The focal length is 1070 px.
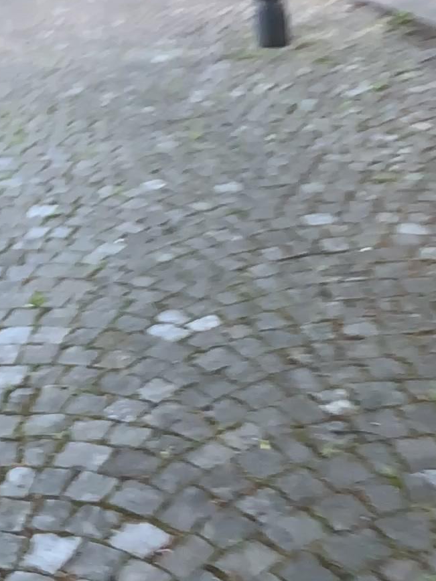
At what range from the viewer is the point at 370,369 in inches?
100

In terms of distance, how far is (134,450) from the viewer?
2290mm

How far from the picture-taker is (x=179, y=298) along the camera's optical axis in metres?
2.93

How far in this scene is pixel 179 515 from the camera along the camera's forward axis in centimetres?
208

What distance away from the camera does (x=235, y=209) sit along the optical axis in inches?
139

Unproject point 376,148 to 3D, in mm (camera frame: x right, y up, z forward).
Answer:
(590, 531, 4021)

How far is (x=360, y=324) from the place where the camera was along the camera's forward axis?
108 inches

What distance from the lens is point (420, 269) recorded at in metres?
3.03

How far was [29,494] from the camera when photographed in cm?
216

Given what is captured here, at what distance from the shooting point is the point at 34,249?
3.29 metres
